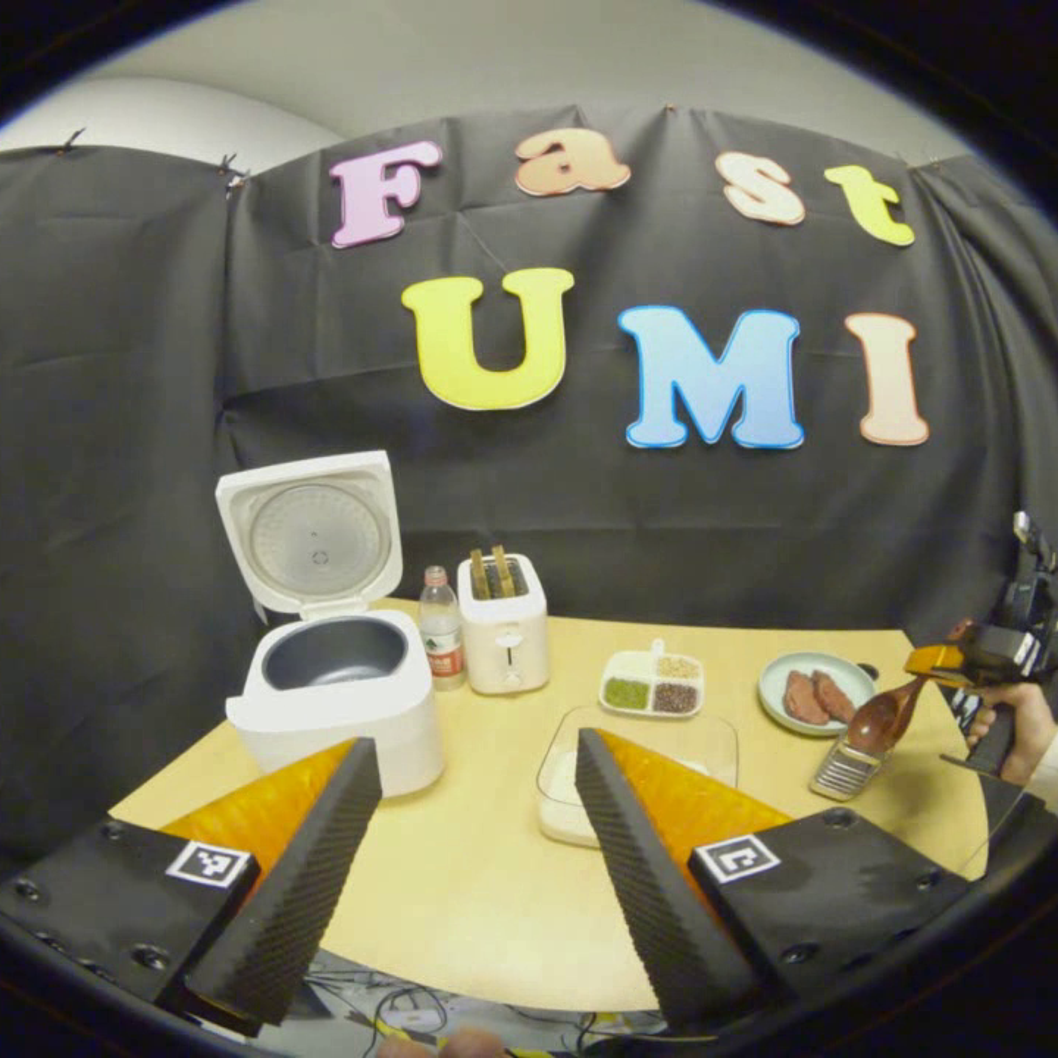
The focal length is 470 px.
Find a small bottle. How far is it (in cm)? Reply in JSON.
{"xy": [443, 634], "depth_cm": 72.6}
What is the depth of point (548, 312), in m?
0.824
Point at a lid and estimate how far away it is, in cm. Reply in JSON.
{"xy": [312, 519], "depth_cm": 65.0}
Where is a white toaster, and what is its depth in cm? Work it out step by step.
Location: (507, 622)
Edge pixels: (463, 628), (545, 620)
Span in pixels = sqrt((545 - 463)^2 + (628 - 620)^2) = 82 px
True span: about 12.3 cm
Distance from the camera = focal length * true span / span in pixels = 470 * 12.3 / 82 = 70.5 cm
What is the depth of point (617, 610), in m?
1.001
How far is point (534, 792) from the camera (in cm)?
51.4
